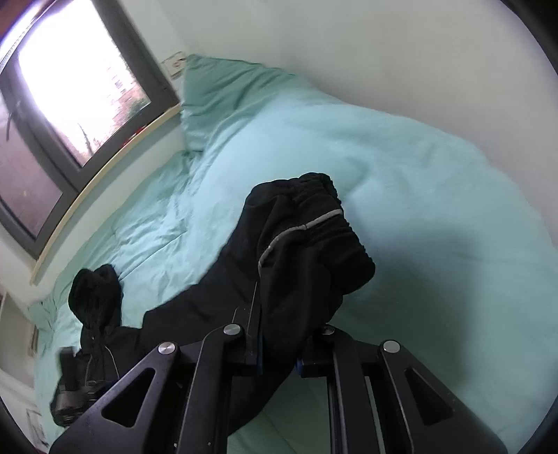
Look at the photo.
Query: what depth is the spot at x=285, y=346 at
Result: Maybe 75 millimeters.
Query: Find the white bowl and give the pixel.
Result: I can't answer that: there isn't a white bowl in the photo.
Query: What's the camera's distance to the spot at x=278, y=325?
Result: I'd say 78 millimeters.
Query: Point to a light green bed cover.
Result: x=401, y=167
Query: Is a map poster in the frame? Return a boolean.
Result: False
